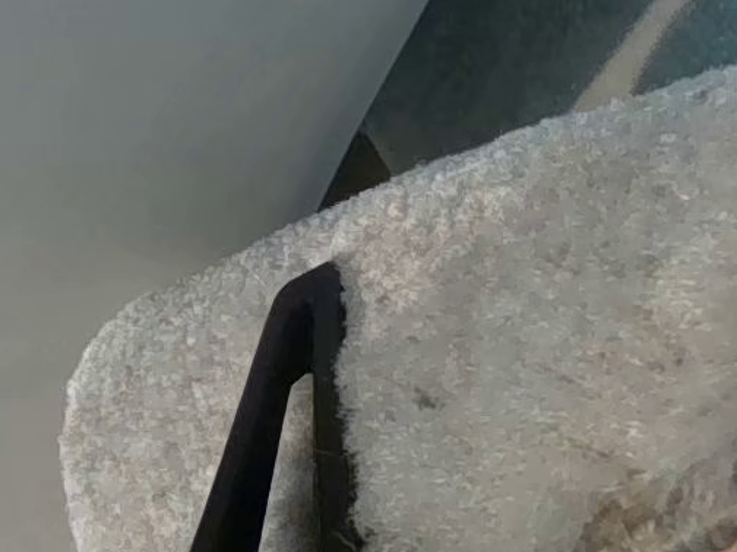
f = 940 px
(1) camera to the spot at (103, 281) distance pls
Report lengths in millimetres. Digits only.
Solution: 232
(2) Taking the spot at (72, 76) as the reference, how far behind it is the spot at (65, 304) in depth in millimetres? Digits only.
Solution: 67
(3) From the camera, how far is the spot at (225, 216) in millimetres? Digits only.
Solution: 241
(4) Could you figure out which of the spot at (206, 56) and the spot at (688, 27) is farther away?
Solution: spot at (688, 27)
(5) In this picture, how far from the camera is the spot at (199, 175) in millimetres? Digits only.
Solution: 217
